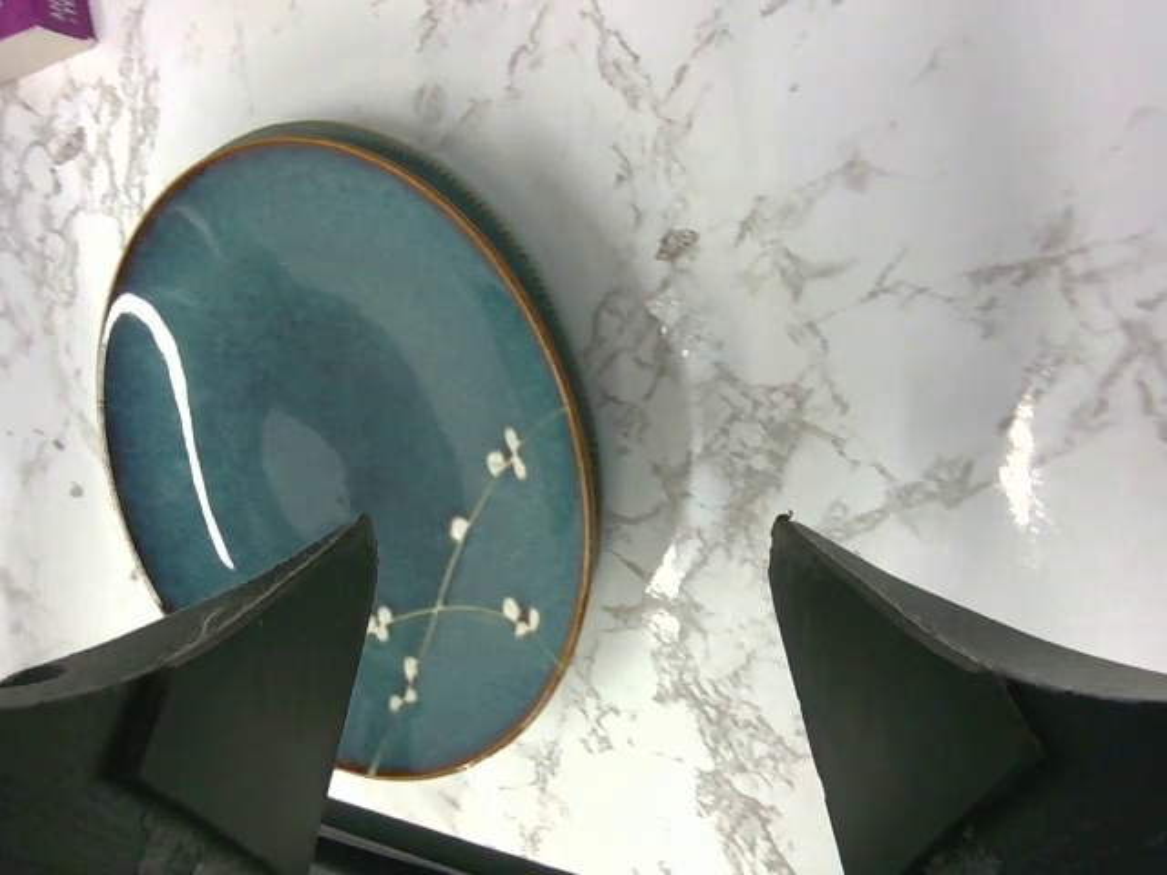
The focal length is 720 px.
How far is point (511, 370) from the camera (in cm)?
20.1
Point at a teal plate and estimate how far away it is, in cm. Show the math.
Position in the image: (330, 338)
Endpoints: (252, 135), (448, 771)
Size in the image = √((448 - 252)² + (771 - 135)²) = 666 px
Actual size ≈ 20.8 cm
Depth = focal length × actual size / size in the image = 720 × 20.8 / 666 = 22.5 cm
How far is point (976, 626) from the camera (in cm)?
9.0
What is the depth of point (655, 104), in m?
0.20
